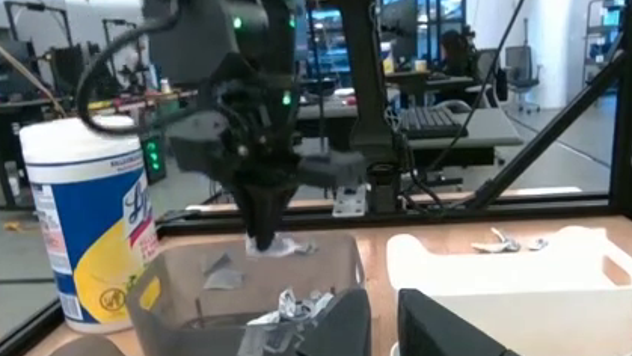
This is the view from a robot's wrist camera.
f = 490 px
The range from the camera to the spot at (442,192) is 828 mm.
The spot at (92,14) sits 5016 mm from the camera.
Relative to the camera, the spot at (352,211) sits at a depth of 775 mm.
